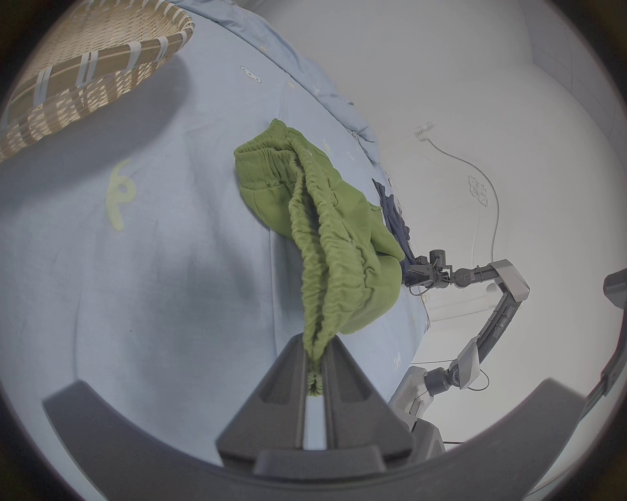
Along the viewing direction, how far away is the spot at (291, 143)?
Roughly 4.9 in.

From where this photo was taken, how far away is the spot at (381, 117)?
Roughly 52.4 in.

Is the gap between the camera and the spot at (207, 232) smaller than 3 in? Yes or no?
No.

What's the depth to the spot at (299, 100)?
Roughly 14.2 in.

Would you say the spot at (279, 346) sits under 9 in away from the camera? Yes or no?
Yes.

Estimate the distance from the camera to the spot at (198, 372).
Roughly 3.2 in.

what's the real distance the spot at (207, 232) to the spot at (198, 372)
Roughly 3.9 in.

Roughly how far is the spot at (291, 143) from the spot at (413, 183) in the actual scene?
Roughly 48.4 in.

